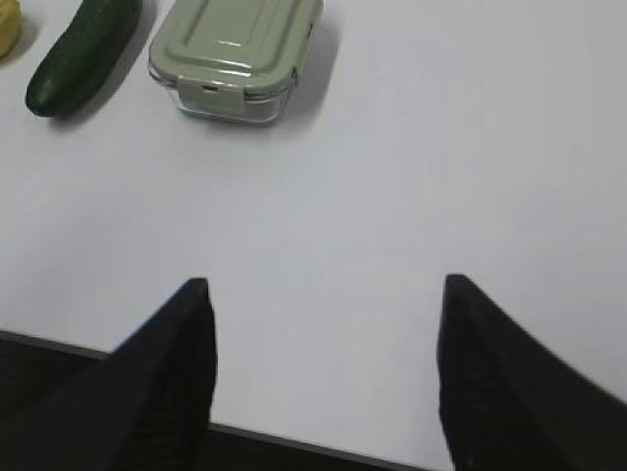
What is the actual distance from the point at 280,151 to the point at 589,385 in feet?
1.201

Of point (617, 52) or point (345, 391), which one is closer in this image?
point (345, 391)

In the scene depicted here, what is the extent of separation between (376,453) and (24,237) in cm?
25.6

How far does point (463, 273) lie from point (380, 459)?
0.125 metres

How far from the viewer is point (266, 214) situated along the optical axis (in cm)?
40.5

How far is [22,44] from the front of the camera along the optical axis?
48.7 centimetres

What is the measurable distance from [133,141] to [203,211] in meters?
0.083

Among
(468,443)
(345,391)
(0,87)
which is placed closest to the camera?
(468,443)

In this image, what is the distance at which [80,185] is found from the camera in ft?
1.364

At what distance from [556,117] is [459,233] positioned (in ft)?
0.453

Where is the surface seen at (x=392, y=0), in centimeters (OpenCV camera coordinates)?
(7.1, -21.1, 52.4)

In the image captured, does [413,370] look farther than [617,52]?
No

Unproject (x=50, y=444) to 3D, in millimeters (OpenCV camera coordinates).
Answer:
(-29, 23, 69)

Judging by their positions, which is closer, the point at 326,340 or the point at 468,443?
the point at 468,443

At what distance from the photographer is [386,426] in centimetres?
33.4

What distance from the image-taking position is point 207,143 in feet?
1.433

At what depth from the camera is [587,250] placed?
0.393m

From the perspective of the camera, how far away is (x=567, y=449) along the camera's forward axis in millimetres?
66

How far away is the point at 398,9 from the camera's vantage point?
517 millimetres

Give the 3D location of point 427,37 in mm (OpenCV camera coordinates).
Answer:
(98, -170, 499)

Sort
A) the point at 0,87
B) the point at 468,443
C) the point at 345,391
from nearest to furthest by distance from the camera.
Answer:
the point at 468,443, the point at 345,391, the point at 0,87

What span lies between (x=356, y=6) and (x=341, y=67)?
0.256ft

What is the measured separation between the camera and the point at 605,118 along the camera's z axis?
1.485 ft
